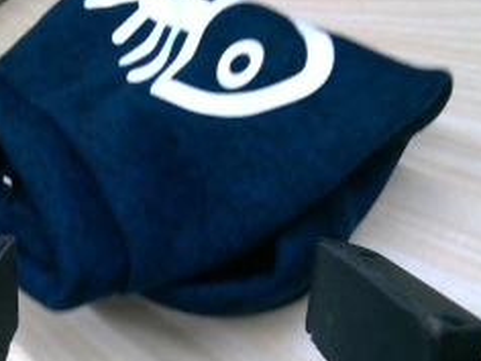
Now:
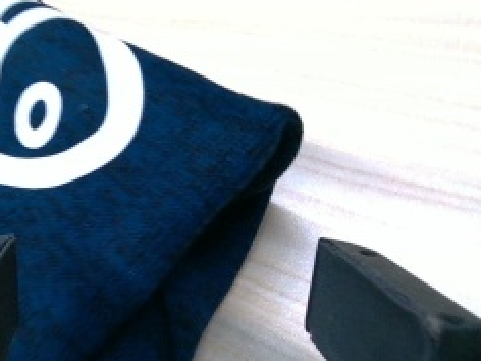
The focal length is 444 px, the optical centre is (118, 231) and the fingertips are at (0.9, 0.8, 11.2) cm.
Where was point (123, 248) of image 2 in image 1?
[319, 150]
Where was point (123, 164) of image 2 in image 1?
[318, 97]
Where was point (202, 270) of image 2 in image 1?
[360, 189]
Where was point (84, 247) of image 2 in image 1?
[281, 153]
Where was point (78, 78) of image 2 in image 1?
[280, 38]
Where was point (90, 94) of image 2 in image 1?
[291, 50]
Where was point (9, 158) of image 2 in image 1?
[210, 92]
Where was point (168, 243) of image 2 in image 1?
[355, 150]
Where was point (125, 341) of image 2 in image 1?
[306, 223]
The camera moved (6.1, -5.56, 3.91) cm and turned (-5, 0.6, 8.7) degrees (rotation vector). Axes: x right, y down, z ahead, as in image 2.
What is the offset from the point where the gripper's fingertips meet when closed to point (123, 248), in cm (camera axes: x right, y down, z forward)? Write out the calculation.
In image 1: (319, 150)
Lens distortion: small
Corrected for the turn = (319, 150) rotated by (5, -0.6, -8.7) degrees = (300, 80)
Disparity in x = 300 − 123 = 177 px
Pixels from centre = 300 − 118 = 182 px
Depth = (focal length × move right − pixels from centre × move ahead) ÷ disparity = (444 × 6.1 − 182 × 3.91) ÷ 177 = (2708.4 − 711.62) ÷ 177 = 1996.78 ÷ 177 = 11.3 cm
Right of the camera = (x − centre x) × depth ÷ focal length = (123 − 118) × 11.3 ÷ 444 = 0.1 cm
Down from the camera = (y − centre y) × depth ÷ focal length = (248 − 231) × 11.3 ÷ 444 = 0.4 cm
Offset = (right, down, depth) − fingertips = (0.1, 0.4, 11.3) − (0.9, 0.8, 11.2) = (-0.8, -0.4, 0.1) cm
If I closed now, would that point be between the fingertips? yes
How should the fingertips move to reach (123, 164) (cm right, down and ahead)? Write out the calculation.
In image 1: (318, 97)
Lens distortion: small
Corrected for the turn = (318, 97) rotated by (5, -0.6, -8.7) degrees = (293, 25)
Disparity in x = 293 − 123 = 170 px
Pixels from centre = 293 − 118 = 175 px
Depth = (focal length × move right − pixels from centre × move ahead) ÷ disparity = (444 × 6.1 − 175 × 3.91) ÷ 170 = (2708.4 − 684.25) ÷ 170 = 2024.15 ÷ 170 = 11.9 cm
Right of the camera = (x − centre x) × depth ÷ focal length = (123 − 118) × 11.9 ÷ 444 = 0.1 cm
Down from the camera = (y − centre y) × depth ÷ focal length = (164 − 231) × 11.9 ÷ 444 = -1.8 cm
Offset = (right, down, depth) − fingertips = (0.1, -1.8, 11.9) − (0.9, 0.8, 11.2) = (-0.8, -2.6, 0.7) cm
If I closed now, would that point be between the fingertips? no
